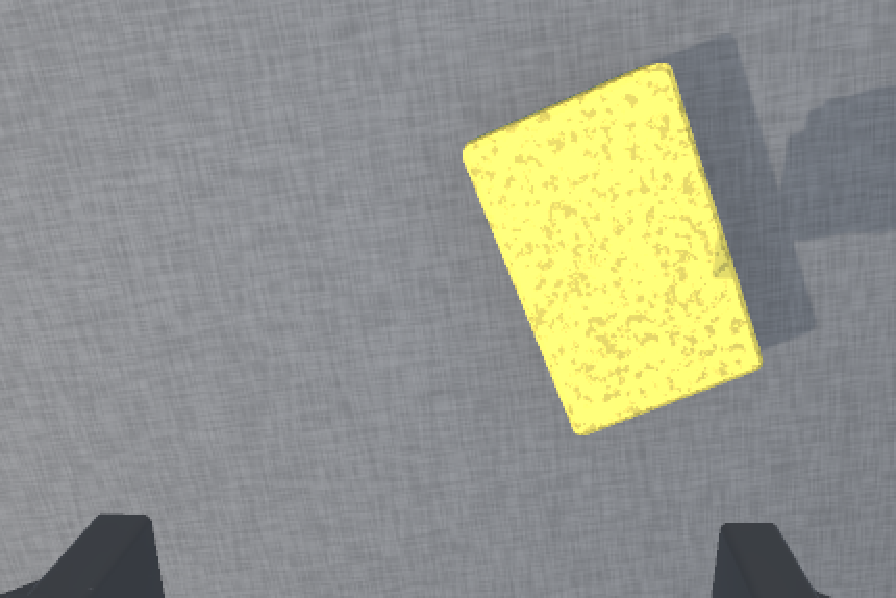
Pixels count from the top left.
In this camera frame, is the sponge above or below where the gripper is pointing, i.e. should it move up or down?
up

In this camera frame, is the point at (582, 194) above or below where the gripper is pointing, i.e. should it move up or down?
up

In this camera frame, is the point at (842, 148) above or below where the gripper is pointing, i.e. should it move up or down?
up

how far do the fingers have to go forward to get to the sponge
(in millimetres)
160 millimetres

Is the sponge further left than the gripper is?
no

